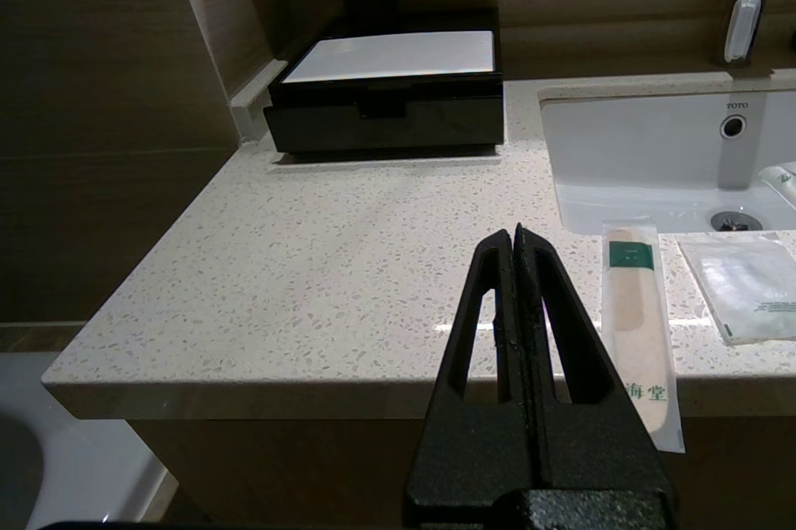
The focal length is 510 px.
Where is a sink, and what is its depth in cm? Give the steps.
Position in the image: (751, 142)
Edge pixels: (753, 92), (758, 220)
Size in pixels = sqrt((758 - 753)^2 + (220 - 92)^2) = 128 px
Real size: about 15.2 cm
Distance = focal length * real size / size in pixels = 510 * 15.2 / 128 = 60.6 cm
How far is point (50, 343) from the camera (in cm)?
70.4
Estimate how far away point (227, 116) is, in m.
0.52
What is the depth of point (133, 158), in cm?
55.9
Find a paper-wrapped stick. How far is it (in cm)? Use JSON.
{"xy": [638, 321], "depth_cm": 30.3}
